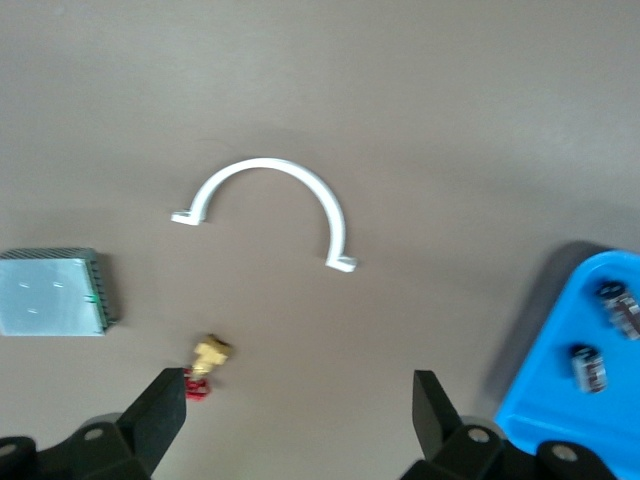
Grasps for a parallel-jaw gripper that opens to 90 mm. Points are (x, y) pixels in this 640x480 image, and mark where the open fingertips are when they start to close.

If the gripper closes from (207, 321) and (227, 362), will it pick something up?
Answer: No

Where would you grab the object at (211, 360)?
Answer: [[191, 356], [220, 369]]

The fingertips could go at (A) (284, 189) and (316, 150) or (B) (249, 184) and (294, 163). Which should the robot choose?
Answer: A

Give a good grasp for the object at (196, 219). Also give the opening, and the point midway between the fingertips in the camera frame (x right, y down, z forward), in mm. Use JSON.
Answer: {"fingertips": [[282, 177], [289, 150]], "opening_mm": 29, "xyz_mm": [-38, -83, 401]}

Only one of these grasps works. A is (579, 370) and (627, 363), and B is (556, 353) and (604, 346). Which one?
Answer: B

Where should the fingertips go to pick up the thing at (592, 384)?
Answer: [[558, 365], [603, 358]]

